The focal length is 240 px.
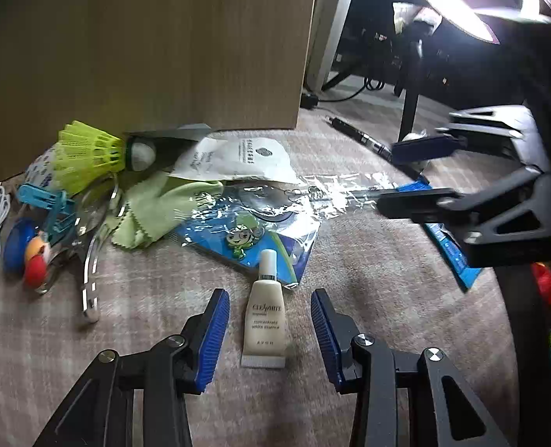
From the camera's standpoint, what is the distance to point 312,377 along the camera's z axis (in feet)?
0.38

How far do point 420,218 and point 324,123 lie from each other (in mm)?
198

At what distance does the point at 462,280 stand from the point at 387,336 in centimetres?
10.6

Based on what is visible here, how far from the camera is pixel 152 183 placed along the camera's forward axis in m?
0.17

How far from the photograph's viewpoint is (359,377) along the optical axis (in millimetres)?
62

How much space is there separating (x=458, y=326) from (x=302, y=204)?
17.3cm

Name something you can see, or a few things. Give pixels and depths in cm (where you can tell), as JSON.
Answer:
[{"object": "wooden panel", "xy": [158, 46], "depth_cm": 15.2}, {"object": "tube", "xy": [267, 318], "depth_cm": 12.7}, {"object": "floor", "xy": [158, 338]}, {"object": "shuttlecock", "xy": [88, 155], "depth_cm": 13.0}]

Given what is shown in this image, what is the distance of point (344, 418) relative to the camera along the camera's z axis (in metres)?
0.10

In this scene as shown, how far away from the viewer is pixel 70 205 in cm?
13.2

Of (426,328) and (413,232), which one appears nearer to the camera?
(426,328)

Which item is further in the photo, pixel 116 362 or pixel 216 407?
pixel 216 407

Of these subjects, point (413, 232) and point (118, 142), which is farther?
point (413, 232)

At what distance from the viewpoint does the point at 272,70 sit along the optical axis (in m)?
0.20

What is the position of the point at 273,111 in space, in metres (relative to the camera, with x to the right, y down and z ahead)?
(-0.002, -0.117, 0.232)

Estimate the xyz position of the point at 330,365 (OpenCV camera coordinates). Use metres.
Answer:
(0.020, 0.050, 0.073)

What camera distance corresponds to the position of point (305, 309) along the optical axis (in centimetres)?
14.2

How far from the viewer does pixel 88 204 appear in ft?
0.47

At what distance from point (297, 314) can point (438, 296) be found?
4.91 inches
